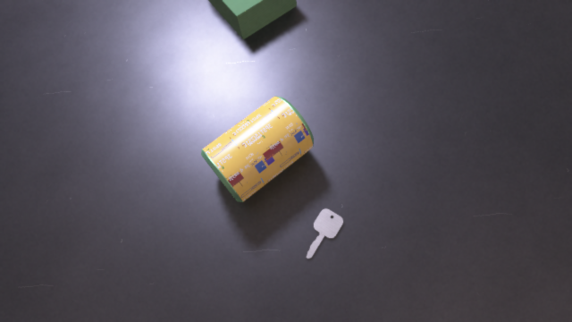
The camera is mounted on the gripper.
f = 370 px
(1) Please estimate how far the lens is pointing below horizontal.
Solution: around 68 deg
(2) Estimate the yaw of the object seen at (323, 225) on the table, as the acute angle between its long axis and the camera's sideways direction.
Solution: around 57 deg
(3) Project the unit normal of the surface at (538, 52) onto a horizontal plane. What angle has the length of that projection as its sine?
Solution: around 0 deg
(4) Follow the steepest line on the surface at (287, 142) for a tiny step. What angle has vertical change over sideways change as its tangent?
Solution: around 46 deg
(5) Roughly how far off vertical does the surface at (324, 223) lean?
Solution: around 90 deg
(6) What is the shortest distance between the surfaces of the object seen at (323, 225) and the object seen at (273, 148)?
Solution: around 0.063 metres
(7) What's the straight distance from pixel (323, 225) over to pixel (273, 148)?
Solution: around 0.107 metres
